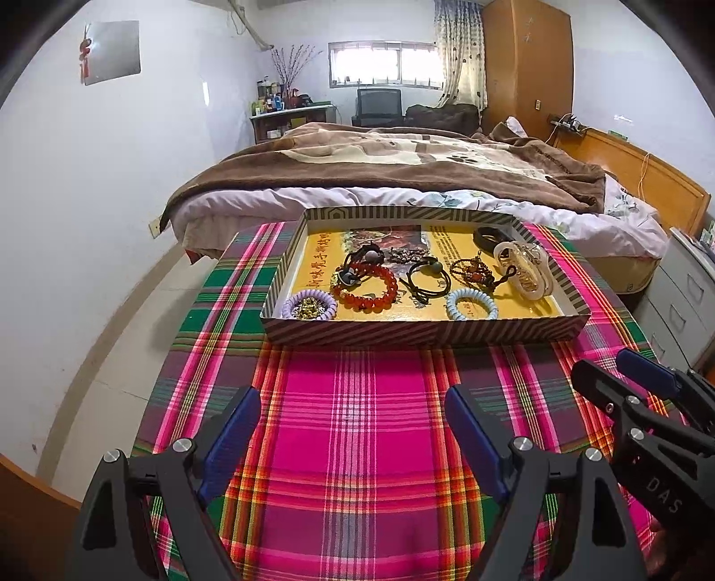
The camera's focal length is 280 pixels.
Checking: how far is the spot at (257, 252) from my camera right now? -> About 37 centimetres.
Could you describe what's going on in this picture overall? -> A shallow box of bracelets and hair ties sits on a brightly checked cloth in a bedroom, with dark gripper jaws in the foreground. Behind it is a bed with a rumpled blanket, and further back are a window, a curtain and a wooden wardrobe.
In this image, which is closer: the brown blanket near (402, 166) or the spot at (374, 386)? -> The spot at (374, 386).
How far off is the spot at (137, 362) from whoever took this picture? -> About 85 centimetres.
which of the spot at (399, 183) and the striped cardboard tray near (420, 332) does the camera see from farther away -> The spot at (399, 183).
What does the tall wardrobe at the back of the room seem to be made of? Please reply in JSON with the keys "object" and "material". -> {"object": "wardrobe", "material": "wood"}
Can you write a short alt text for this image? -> Gripper jaws in front of a box of hair ties and bracelets on a plaid cloth in a bedroom.
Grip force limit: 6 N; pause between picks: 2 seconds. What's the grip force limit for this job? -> 6 N
